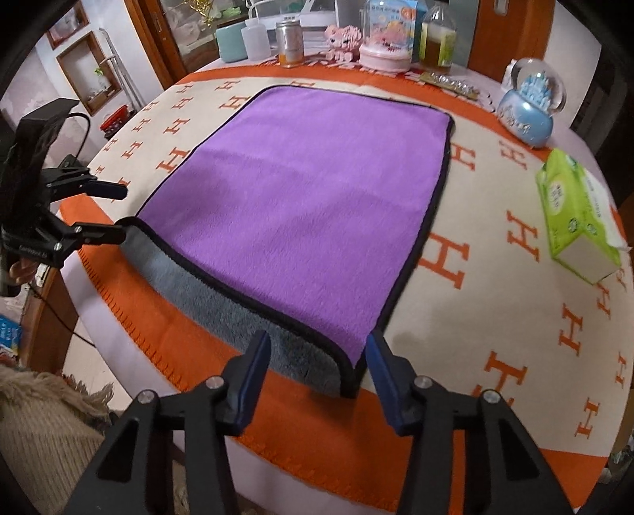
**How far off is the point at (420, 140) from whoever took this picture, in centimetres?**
23 cm

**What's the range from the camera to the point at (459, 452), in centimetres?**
12 cm

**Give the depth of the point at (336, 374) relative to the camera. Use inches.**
5 in

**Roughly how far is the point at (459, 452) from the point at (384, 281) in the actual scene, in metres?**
0.15 m

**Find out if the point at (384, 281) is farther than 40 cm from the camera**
no

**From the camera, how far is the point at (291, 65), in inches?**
14 in

